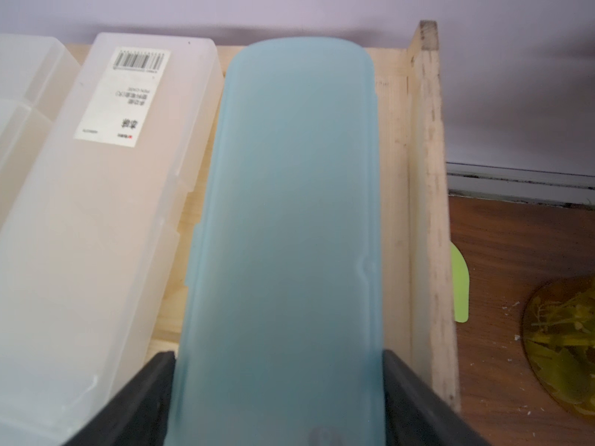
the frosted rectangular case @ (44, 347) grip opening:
7.8 centimeters.
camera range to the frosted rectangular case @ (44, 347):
9.8 centimeters.
